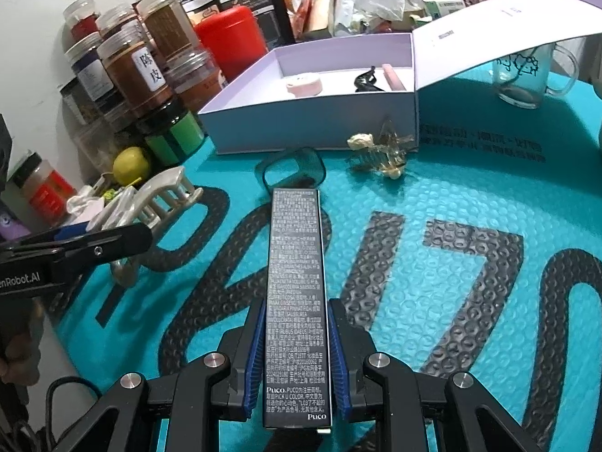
Could a parallel gripper set to 3.6 cm close around the long black Puco box? (Y/N)
Answer: Y
Which is nearer to the camera, would you say: the gold flower clip or the long black Puco box?
Answer: the long black Puco box
I need the actual distance from the gold flower clip at pixel [382, 150] to the long black Puco box at pixel [297, 295], not the on-screen one. Round it.
Answer: approximately 13 cm
